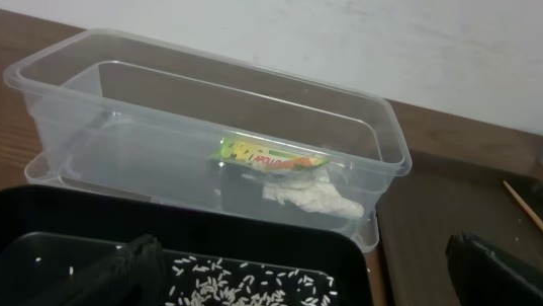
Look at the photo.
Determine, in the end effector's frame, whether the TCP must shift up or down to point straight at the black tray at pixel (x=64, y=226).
Down.
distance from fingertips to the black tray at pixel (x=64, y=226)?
About 23.6 centimeters.
